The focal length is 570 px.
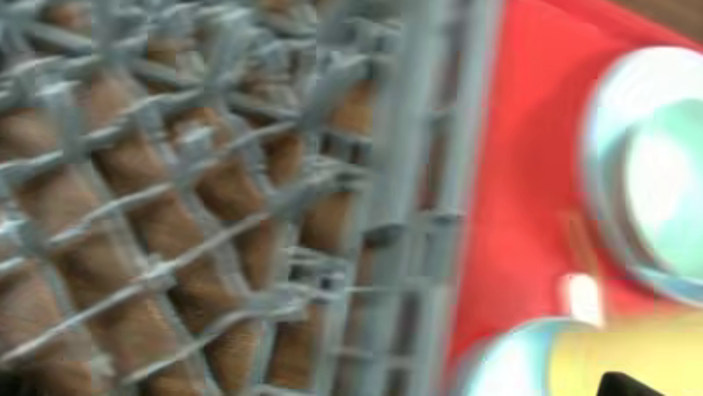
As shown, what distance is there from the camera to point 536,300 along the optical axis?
1.196 feet

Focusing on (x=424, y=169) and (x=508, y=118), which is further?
(x=508, y=118)

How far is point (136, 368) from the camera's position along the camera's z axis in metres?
0.27

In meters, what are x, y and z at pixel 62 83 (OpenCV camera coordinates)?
(-0.141, -0.056, 0.269)

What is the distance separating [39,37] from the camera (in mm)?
270

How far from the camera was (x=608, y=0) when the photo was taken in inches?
17.47

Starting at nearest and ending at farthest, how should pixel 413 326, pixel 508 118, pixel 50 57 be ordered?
1. pixel 413 326
2. pixel 50 57
3. pixel 508 118

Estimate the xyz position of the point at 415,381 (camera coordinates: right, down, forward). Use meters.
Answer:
(0.024, 0.071, 0.222)

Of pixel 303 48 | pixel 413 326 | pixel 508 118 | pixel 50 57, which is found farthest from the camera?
pixel 508 118

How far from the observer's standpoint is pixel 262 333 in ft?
0.96

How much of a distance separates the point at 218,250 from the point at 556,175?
23.1 centimetres

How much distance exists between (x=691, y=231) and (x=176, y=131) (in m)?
0.36

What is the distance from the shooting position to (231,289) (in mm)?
292

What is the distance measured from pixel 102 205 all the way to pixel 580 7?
1.144 feet

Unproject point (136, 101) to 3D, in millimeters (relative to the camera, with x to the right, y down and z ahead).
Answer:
(-110, -49, 284)

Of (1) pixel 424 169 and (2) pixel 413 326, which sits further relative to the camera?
(1) pixel 424 169

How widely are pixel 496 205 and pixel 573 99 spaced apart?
10.5cm

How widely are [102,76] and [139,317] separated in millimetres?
123

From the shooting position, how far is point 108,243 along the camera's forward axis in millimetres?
274

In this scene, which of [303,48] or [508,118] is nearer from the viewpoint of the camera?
[303,48]

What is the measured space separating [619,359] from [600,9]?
0.26m

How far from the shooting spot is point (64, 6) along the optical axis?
0.920 feet

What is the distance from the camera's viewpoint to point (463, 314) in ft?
1.13
